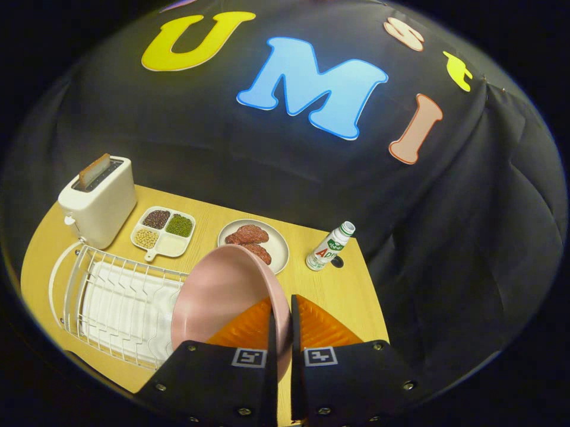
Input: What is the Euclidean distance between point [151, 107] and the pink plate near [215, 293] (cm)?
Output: I'd say 56.0 cm.
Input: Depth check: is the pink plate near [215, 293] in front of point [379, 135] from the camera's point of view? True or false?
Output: True
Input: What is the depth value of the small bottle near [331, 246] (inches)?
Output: Approximately 18.5 in.
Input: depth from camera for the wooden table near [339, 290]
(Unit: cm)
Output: Approximately 50.8 cm.
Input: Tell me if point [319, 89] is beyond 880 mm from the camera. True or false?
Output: False
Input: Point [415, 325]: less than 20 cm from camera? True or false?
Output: False
